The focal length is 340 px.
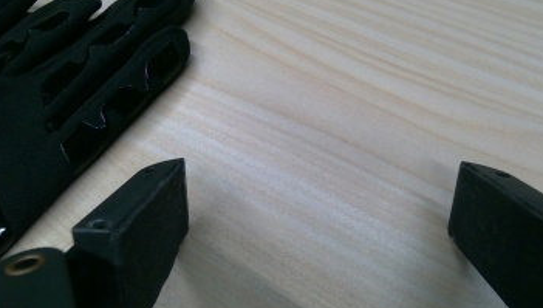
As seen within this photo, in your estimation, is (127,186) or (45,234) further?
(45,234)

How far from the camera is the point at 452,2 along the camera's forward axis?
0.495 ft

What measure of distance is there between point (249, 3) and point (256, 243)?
0.109 m

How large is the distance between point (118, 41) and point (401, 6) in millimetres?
121

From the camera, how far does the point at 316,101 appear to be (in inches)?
4.97

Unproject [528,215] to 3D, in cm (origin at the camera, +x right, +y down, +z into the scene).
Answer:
(4.9, 1.2, 6.2)

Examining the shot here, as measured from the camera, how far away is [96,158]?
117 millimetres

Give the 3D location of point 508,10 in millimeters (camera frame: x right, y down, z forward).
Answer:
(108, -66, 147)

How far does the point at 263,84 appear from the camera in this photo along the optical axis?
0.131m

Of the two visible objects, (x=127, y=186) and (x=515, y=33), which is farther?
(x=515, y=33)

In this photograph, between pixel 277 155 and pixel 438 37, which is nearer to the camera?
pixel 277 155

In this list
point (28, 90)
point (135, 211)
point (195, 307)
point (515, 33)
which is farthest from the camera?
point (515, 33)

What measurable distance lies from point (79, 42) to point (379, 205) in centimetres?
12.1

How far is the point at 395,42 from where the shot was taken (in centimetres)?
14.0

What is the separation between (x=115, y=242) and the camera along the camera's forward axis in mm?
57

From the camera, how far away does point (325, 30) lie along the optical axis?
0.474ft

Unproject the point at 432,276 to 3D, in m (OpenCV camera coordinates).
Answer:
(0.047, 0.035, 0.095)

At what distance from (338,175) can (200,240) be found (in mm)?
48

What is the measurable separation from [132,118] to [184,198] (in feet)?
0.167

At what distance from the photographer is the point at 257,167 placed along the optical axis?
0.114 metres

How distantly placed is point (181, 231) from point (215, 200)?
0.018 m

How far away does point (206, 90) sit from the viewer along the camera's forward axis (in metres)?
0.130

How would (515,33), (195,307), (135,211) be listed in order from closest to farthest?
1. (135,211)
2. (195,307)
3. (515,33)
